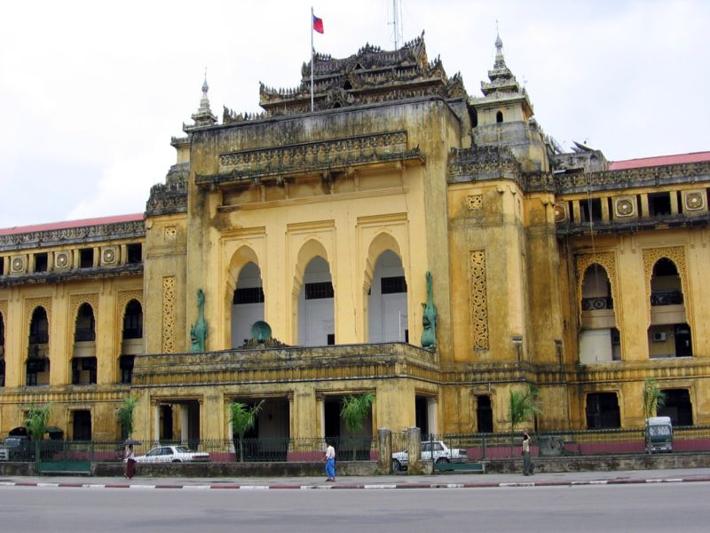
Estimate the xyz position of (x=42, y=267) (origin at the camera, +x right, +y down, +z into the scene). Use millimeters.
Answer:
(-15845, 67, 50812)

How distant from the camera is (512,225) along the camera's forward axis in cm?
3919

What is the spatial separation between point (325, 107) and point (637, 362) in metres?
18.9

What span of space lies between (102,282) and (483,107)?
2023 cm

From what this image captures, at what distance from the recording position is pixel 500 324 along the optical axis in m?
38.5

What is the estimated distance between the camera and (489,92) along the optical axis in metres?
44.7

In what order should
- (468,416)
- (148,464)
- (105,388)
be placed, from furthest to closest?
1. (105,388)
2. (468,416)
3. (148,464)

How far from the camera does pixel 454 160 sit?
132 ft

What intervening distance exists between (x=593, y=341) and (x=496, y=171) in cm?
864

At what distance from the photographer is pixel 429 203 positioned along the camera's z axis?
3966cm

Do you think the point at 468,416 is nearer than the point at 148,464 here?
No

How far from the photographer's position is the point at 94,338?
164ft

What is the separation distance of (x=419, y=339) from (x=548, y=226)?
753 centimetres

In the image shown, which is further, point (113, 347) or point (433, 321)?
point (113, 347)

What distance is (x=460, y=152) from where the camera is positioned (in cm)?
4041

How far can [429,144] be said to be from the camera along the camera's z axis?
3997 cm

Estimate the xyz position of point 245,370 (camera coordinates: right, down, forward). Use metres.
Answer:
(-3.93, 3.74, 36.00)

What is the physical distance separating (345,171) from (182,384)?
34.9ft

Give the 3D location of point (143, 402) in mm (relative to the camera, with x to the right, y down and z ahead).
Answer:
(-7846, 5050, 37188)

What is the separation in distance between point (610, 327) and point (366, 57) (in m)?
18.4

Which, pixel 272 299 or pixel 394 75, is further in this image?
pixel 394 75

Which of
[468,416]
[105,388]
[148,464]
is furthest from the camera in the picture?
[105,388]

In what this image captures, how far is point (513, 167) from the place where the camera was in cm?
3984
